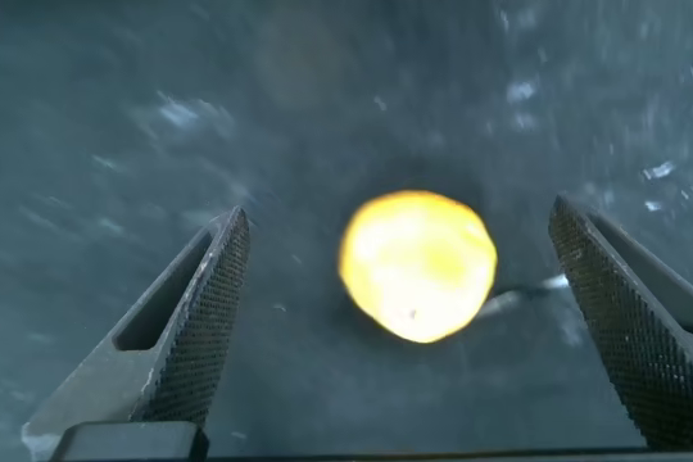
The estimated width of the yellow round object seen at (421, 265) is 7 cm.
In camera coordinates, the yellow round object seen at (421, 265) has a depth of 16 cm.
